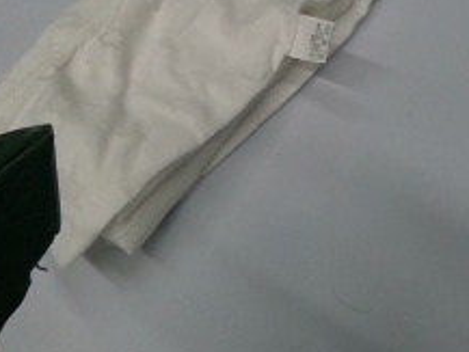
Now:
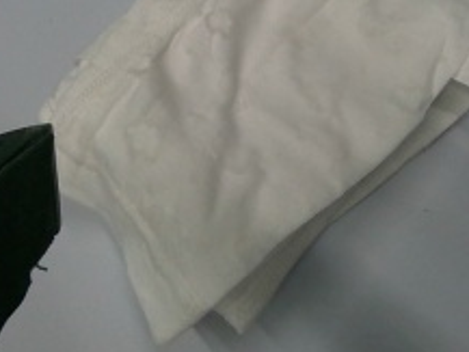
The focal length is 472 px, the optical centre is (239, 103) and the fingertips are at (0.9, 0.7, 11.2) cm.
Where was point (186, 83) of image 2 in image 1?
[85, 84]
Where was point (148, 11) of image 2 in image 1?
[54, 37]
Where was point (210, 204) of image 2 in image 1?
[100, 157]
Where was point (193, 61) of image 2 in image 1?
[91, 68]
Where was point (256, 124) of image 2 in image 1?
[140, 106]
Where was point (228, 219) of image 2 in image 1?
[114, 166]
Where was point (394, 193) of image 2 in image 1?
[254, 145]
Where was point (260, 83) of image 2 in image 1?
[145, 79]
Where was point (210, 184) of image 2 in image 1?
[101, 145]
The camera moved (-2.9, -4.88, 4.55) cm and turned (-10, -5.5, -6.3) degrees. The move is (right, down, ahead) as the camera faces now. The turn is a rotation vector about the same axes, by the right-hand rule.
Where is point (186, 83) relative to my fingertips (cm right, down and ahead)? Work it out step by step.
Same point in image 1: (85, 84)
Lens distortion: small
Corrected for the turn = (85, 84) rotated by (10, 5.5, 6.3) degrees = (138, -13)
Parallax in y = -13 − 83 = -96 px
Pixels from centre = -13 − 103 = -116 px
Depth = (focal length × move down − pixels from centre × move ahead) / parallax = (472 × (-4.88) − (-116) × 4.55) / (-96) = (-2303.36 − (-527.8)) / (-96) = -1775.56 / (-96) = 18.5 cm
Right of the camera = (x − centre x) × depth / focal length = (186 − 239) × 18.5 / 472 = -2.1 cm
Down from the camera = (y − centre y) × depth / focal length = (83 − 103) × 18.5 / 472 = -0.8 cm
From the fingertips = (right, down, depth) − fingertips = (-2.1, -0.8, 18.5) − (0.9, 0.7, 11.2) = (-3.0, -1.5, 7.3) cm
Is that point where the fingertips would close? no
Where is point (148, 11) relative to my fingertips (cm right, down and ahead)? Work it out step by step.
Same point in image 1: (54, 37)
Lens distortion: small
Corrected for the turn = (54, 37) rotated by (10, 5.5, 6.3) degrees = (111, -64)
Parallax in y = -64 − 11 = -75 px
Pixels from centre = -64 − 103 = -167 px
Depth = (focal length × move down − pixels from centre × move ahead) / parallax = (472 × (-4.88) − (-167) × 4.55) / (-75) = (-2303.36 − (-759.85)) / (-75) = -1543.51 / (-75) = 20.6 cm
Right of the camera = (x − centre x) × depth / focal length = (148 − 239) × 20.6 / 472 = -4.0 cm
Down from the camera = (y − centre y) × depth / focal length = (11 − 103) × 20.6 / 472 = -4.0 cm
From the fingertips = (right, down, depth) − fingertips = (-4.0, -4.0, 20.6) − (0.9, 0.7, 11.2) = (-4.9, -4.7, 9.4) cm
Is that point where the fingertips would close? no
